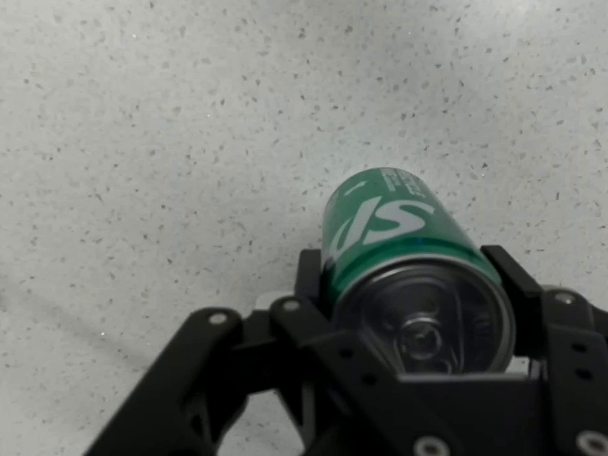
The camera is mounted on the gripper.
In this image, is the surface at (555, 97) over 10 inches away from the camera?
(a) No
(b) Yes
(a)
Give the depth of the surface at (387, 102) relative to the camera.
(a) 14.1 inches
(b) 8.2 inches
(b)
How far from the camera would you say the surface at (547, 197) is?
(a) 1.0 inches
(b) 2.1 inches
(c) 4.2 inches
(d) 8.6 inches
(d)
For this image, determine the depth of the surface at (367, 325).
(a) 2.6 inches
(b) 5.2 inches
(c) 1.3 inches
(b)
Please tell me the depth of the surface at (574, 159) as seen from the camera.
(a) 17.5 inches
(b) 36.6 inches
(c) 76.6 inches
(d) 8.4 inches
(d)
